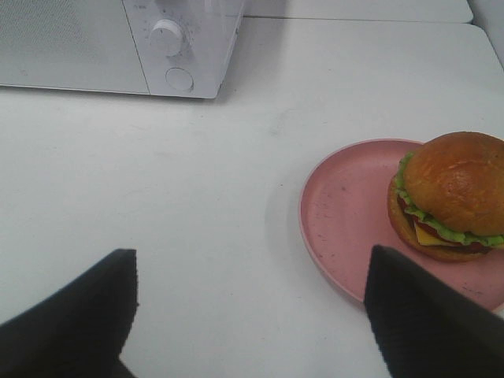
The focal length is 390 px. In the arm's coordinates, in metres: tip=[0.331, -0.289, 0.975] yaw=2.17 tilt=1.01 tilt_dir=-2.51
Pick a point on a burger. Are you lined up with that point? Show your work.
Burger: at (453, 198)
Going straight down, the gripper lands: below the picture
Offset right in the picture ≈ 0.160 m
Offset up in the picture ≈ 0.128 m
Picture right, in the arm's axes = (cos(yaw), sin(yaw)) = (cos(2.17), sin(2.17)) = (-0.564, 0.826)
Picture up, in the arm's axes = (-sin(yaw), cos(yaw)) = (-0.826, -0.564)
Move = offset right × picture right + offset up × picture up = 0.160 × (-0.564, 0.826) + 0.128 × (-0.826, -0.564) = (-0.196, 0.060) m
Goal = tip + move = (0.331, -0.289) + (-0.196, 0.060) = (0.135, -0.229) m
Distance to move = √((-0.196)² + 0.060²) = 0.205 m
Lined up (within 0.02 m)? 0.205 ≥ 0.02, so no
